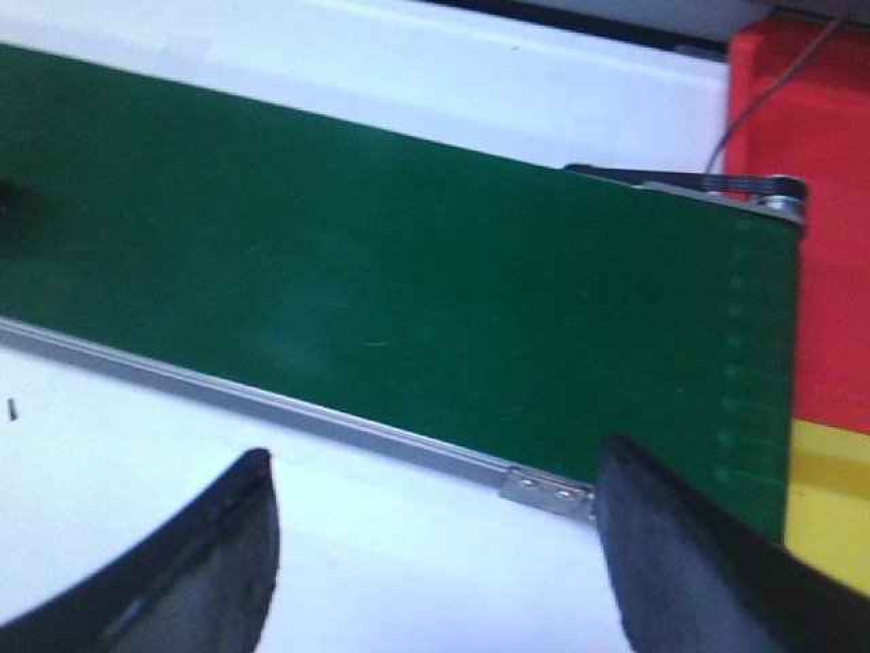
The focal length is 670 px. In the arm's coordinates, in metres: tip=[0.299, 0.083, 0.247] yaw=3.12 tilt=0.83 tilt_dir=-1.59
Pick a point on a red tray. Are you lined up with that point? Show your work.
Red tray: pixel (850, 259)
Where the gripper would land if lowered vertically: (448, 596)
Gap right in the picture ~ 0.238 m
Gap up in the picture ~ 0.179 m
Picture right, in the arm's axes = (cos(yaw), sin(yaw)) = (cos(3.12), sin(3.12)) = (-1.000, 0.022)
Picture up, in the arm's axes = (-sin(yaw), cos(yaw)) = (-0.022, -1.000)
Move = gap right * picture right + gap up * picture up = 0.238 * (-1.000, 0.022) + 0.179 * (-0.022, -1.000) = (-0.242, -0.174) m
Target = tip + move = (0.299, 0.083) + (-0.242, -0.174) = (0.057, -0.091) m
Length of the move = sqrt((-0.242)**2 + (-0.174)**2) = 0.298 m
Lined up (within 0.02 m)? 0.298 >= 0.02, so no
